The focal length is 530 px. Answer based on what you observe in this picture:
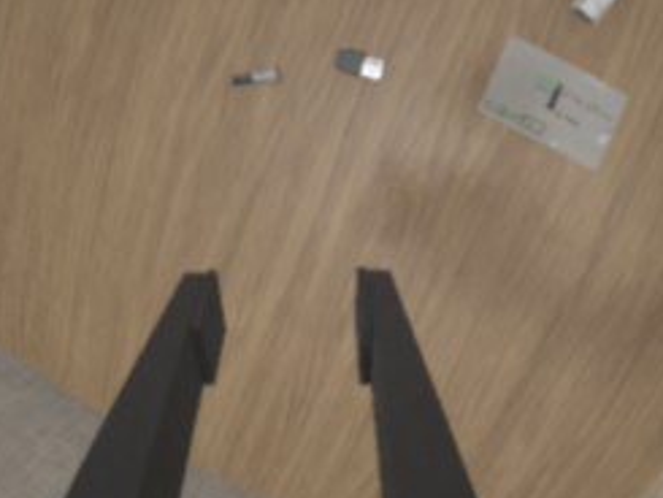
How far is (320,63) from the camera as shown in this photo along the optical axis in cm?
32.5

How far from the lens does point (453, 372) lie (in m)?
0.355

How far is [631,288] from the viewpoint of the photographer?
12.47 inches

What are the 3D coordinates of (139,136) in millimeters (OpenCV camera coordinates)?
(-140, -82, 361)

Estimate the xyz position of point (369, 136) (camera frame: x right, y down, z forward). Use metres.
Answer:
(0.024, -0.072, 0.330)

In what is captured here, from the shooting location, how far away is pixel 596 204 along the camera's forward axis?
310mm

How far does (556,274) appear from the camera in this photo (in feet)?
1.069

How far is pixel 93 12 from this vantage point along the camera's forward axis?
34.6cm

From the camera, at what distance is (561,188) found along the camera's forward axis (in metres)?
0.313

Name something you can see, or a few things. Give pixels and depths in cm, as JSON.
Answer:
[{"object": "bolt", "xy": [258, 77], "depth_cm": 32.5}, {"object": "card", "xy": [553, 101], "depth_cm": 30.1}, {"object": "plug", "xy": [358, 63], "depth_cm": 31.1}]

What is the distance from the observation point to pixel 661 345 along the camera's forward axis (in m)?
0.320

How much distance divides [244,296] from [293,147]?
112 mm
